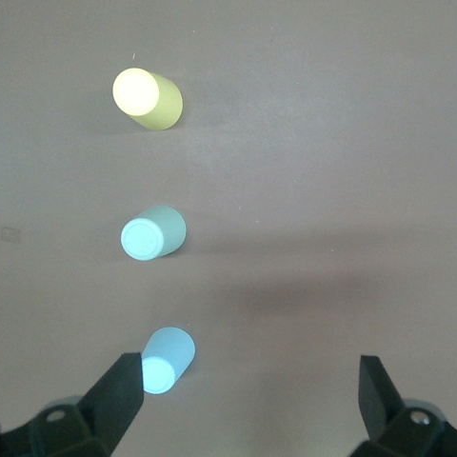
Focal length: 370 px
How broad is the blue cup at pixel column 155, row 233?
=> I'd say 6.3cm.
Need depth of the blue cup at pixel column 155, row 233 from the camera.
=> Roughly 47.4cm.
